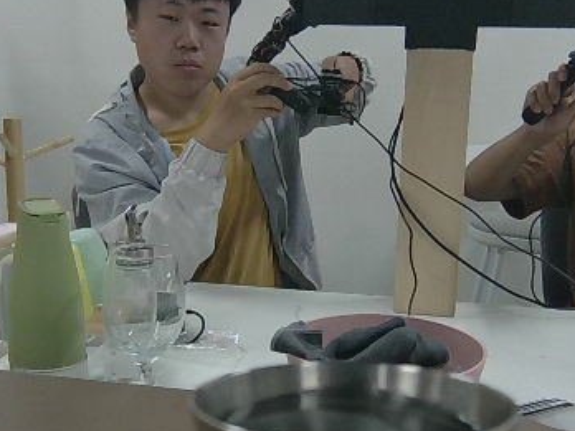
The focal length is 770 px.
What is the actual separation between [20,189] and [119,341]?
1.316ft

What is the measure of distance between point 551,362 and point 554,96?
434 mm

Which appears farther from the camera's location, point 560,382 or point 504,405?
point 560,382

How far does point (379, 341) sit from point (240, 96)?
565 mm

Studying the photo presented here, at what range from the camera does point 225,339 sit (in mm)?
1001

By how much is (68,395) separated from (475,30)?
771 millimetres

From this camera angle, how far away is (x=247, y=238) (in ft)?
4.793

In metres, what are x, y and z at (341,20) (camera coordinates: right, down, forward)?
(0.077, -0.280, 1.128)

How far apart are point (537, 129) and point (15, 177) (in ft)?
2.641

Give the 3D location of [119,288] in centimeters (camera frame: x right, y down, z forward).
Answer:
(-16.8, 7.3, 76.5)

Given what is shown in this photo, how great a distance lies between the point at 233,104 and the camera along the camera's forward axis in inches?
46.69

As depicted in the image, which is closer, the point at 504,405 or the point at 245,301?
the point at 504,405

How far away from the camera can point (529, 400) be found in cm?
85.9

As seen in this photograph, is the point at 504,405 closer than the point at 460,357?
Yes

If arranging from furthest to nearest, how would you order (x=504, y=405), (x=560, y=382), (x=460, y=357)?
1. (x=560, y=382)
2. (x=460, y=357)
3. (x=504, y=405)

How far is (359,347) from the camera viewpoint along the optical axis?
734 millimetres

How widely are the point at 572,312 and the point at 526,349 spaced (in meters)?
0.209

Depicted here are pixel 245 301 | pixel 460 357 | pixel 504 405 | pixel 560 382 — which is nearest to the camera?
pixel 504 405

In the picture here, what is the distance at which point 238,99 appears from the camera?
3.881 ft

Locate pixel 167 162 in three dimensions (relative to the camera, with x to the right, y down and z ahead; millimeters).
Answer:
(-211, -93, 1356)

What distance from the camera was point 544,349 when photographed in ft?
3.384

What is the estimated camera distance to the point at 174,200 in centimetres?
122.6

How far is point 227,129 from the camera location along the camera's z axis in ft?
3.940
